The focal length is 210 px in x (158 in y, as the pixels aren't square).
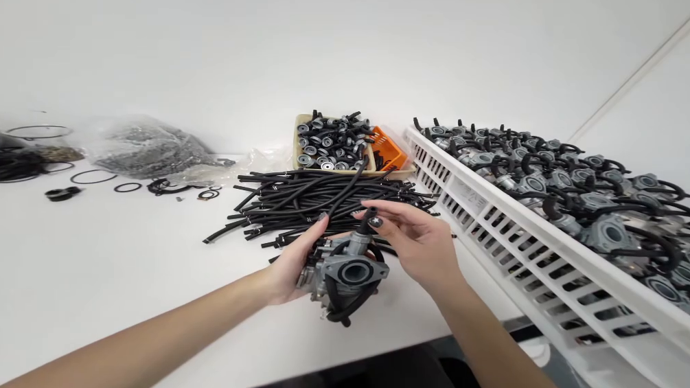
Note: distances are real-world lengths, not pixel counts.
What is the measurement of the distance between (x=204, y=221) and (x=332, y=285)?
10.04 inches

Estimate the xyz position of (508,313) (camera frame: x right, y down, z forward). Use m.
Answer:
(0.207, 0.200, 0.254)

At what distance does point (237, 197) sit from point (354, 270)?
29.6cm

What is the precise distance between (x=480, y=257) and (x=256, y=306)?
0.998ft

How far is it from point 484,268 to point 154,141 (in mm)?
592

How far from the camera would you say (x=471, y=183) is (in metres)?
0.306

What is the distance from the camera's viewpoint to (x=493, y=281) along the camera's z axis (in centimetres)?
28.4

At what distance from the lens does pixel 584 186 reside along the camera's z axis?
0.282 meters

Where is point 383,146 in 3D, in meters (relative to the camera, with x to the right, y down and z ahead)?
(0.102, -0.163, 0.533)

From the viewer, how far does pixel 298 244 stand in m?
0.221

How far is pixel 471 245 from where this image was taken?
328 millimetres

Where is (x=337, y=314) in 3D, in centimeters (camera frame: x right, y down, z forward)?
(-0.4, 13.3, 19.2)

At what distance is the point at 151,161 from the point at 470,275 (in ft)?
1.871

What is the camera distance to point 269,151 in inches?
20.85

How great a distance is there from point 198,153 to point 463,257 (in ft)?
1.803

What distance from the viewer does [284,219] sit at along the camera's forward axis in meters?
0.337

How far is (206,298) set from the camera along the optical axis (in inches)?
8.51

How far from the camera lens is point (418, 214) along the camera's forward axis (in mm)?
192
